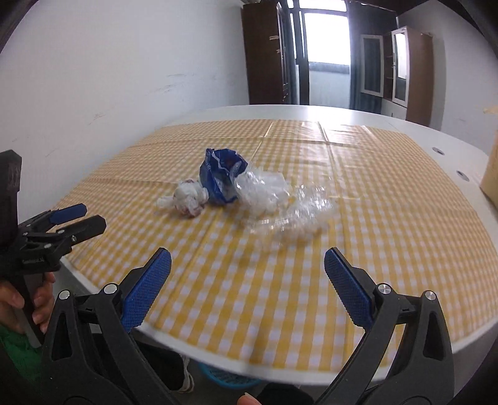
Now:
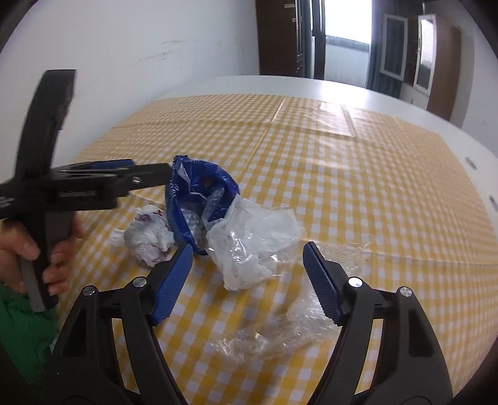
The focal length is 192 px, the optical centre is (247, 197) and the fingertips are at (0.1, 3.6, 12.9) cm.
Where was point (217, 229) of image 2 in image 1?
[240, 176]
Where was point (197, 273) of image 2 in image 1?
[225, 215]
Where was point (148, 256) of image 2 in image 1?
[192, 205]
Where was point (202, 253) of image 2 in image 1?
[229, 201]
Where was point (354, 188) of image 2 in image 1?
[324, 169]
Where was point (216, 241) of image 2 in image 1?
[241, 182]
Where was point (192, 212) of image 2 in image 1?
[220, 180]
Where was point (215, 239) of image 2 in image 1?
[240, 181]
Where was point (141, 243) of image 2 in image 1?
[188, 194]
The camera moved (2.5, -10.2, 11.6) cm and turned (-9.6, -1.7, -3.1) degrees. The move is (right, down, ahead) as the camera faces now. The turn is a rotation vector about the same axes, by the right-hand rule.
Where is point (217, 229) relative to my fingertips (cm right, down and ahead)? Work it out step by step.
Same point in image 1: (240, 176)
Lens distortion: small
Corrected for the turn = (240, 176) rotated by (9.6, 1.7, 3.1) degrees = (248, 142)
Parallax in y = 142 − 229 = -87 px
Pixels from centre = 142 − 197 = -55 px
Depth = (focal length × move down − pixels from centre × move ahead) / parallax = (192 × (-10.2) − (-55) × 11.6) / (-87) = (-1958.4 − (-638)) / (-87) = -1320.4 / (-87) = 15.2 cm
Right of the camera = (x − centre x) × depth / focal length = (217 − 247) × 15.2 / 192 = -2.4 cm
Down from the camera = (y − centre y) × depth / focal length = (229 − 197) × 15.2 / 192 = 2.5 cm
Offset = (right, down, depth) − fingertips = (-2.4, 2.5, 15.2) − (0.1, 3.6, 12.9) = (-2.5, -1.1, 2.3) cm
Between the fingers? no
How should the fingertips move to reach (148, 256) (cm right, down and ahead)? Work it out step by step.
Same point in image 1: (192, 205)
Lens distortion: too large to triangulate
Depth ≈ 17.1 cm
Right of the camera ≈ -10.0 cm
Down from the camera ≈ 6.0 cm
Offset = (right, down, depth) − fingertips = (-10.0, 6.0, 17.1) − (0.1, 3.6, 12.9) = (-10.1, 2.4, 4.2) cm
Between the fingers? no
